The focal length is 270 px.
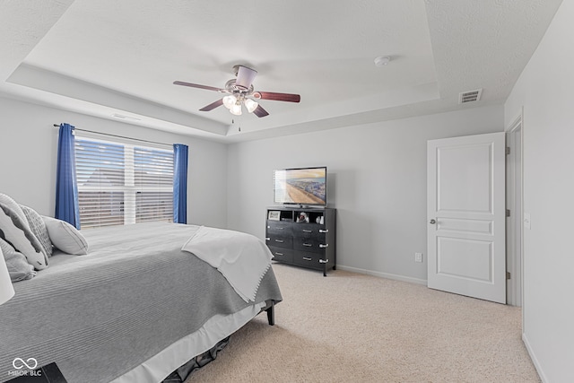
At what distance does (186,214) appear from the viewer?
4891 millimetres

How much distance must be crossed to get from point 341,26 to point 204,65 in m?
1.36

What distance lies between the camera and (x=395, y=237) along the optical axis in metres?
3.90

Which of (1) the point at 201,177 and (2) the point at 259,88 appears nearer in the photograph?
(2) the point at 259,88

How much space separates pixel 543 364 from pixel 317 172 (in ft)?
10.4

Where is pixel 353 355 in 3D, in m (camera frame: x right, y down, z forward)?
(0.51, 1.24, 2.08)

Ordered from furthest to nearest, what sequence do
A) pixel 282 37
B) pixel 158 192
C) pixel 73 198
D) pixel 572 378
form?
pixel 158 192 → pixel 73 198 → pixel 282 37 → pixel 572 378

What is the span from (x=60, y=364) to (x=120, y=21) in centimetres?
217

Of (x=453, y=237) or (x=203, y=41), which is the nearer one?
(x=203, y=41)

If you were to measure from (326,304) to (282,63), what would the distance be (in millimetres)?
2559

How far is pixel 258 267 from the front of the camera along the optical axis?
240 centimetres

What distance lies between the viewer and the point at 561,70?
1.54 m

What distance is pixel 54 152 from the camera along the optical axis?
3438mm

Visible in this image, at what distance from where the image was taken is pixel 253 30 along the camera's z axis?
6.93 feet

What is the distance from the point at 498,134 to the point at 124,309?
3835mm

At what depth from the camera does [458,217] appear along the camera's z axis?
3311 mm

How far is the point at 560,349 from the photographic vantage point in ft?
5.06

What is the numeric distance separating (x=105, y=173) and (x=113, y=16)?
8.77 ft

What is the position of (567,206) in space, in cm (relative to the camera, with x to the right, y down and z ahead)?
(149, 8, 146)

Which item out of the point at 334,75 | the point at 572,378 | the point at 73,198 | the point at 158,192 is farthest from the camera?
the point at 158,192

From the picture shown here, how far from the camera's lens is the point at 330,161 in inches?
176

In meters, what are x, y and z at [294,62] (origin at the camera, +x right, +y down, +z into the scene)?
(0.07, -1.24, 2.63)

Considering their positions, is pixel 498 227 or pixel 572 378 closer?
pixel 572 378
